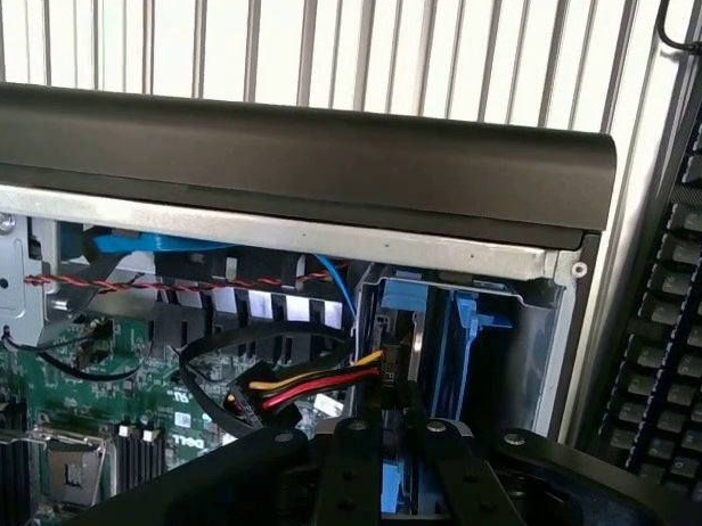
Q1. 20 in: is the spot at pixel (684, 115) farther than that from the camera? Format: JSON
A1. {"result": false}

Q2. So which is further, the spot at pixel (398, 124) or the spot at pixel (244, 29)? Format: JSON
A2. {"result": "spot at pixel (244, 29)"}

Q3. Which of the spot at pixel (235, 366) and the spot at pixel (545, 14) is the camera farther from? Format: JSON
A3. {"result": "spot at pixel (235, 366)"}

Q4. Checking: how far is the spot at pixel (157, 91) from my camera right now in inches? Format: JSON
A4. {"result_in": 13.3}

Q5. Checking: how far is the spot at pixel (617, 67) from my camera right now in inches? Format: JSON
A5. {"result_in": 11.3}

